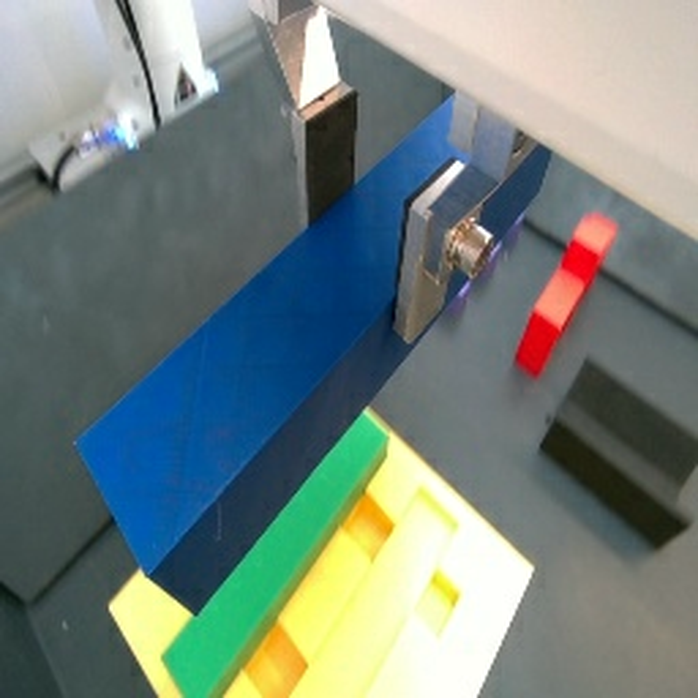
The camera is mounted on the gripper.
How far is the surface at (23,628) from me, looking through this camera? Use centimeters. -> Approximately 34.8 centimeters
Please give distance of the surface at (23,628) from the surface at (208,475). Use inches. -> Approximately 14.0 inches
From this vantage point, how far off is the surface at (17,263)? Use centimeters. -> Approximately 35.3 centimeters
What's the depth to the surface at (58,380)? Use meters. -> Approximately 0.372 meters
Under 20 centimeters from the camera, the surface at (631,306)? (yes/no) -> No
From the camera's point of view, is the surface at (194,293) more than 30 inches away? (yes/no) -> No
